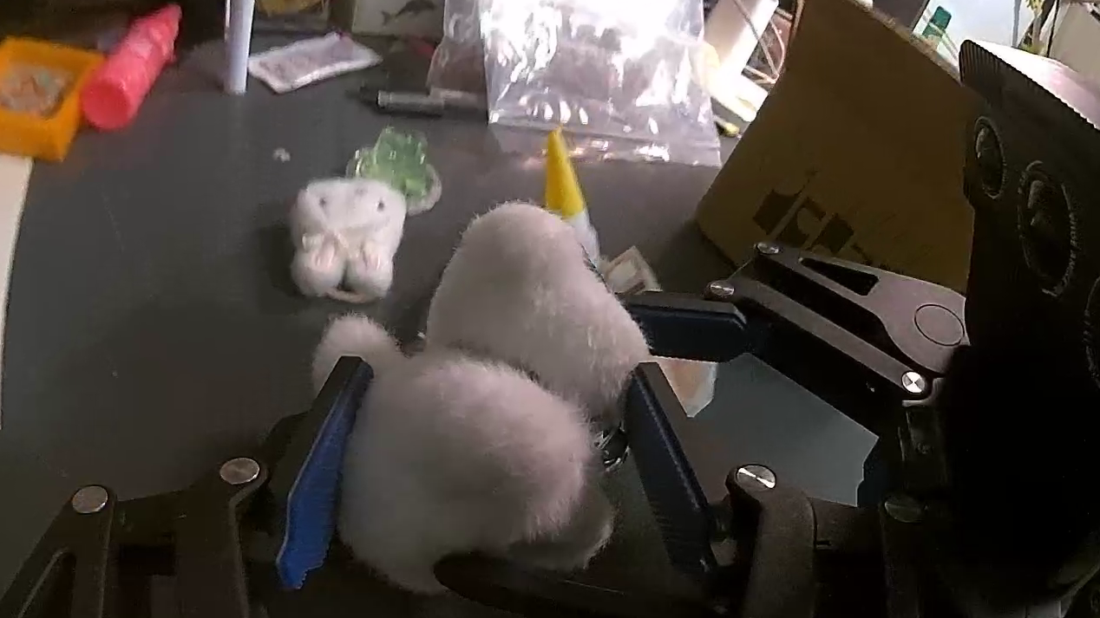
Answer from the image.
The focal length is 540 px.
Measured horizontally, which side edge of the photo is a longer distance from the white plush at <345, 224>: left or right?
right

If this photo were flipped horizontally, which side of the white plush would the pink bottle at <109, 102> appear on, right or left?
right

